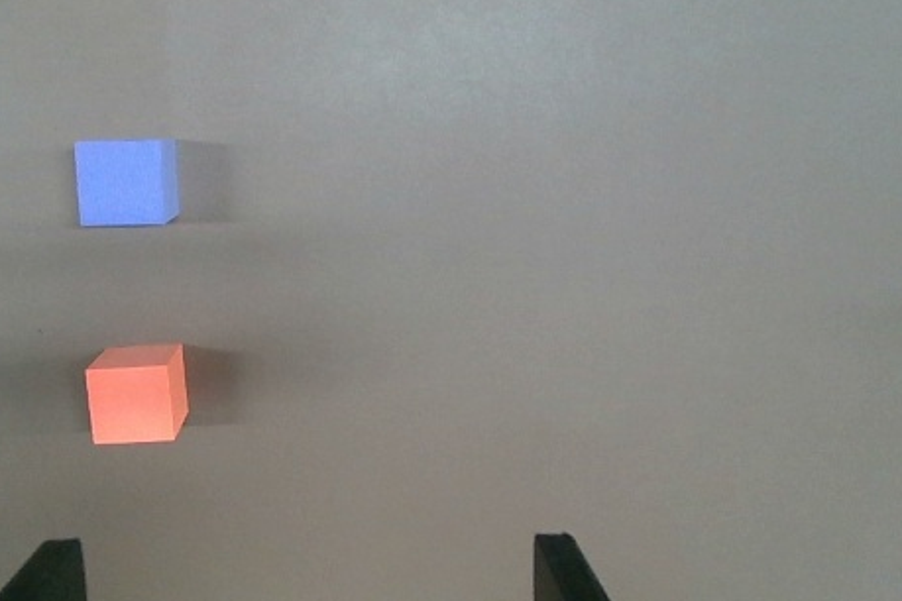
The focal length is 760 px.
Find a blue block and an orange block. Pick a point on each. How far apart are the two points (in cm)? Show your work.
Blue block: at (126, 179), depth ≈ 54.0 cm
Orange block: at (134, 385), depth ≈ 57.0 cm
Difference in the image plane ≈ 15.1 cm
Depth difference = 57.0 - 54.0 = 3.0 cm
Total distance = √(difference in the image plane² + depth difference²) = √(15.1² + 3.0²) = 15.4 cm
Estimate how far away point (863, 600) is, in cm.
69.5
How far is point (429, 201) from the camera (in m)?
0.609
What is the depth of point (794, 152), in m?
0.609
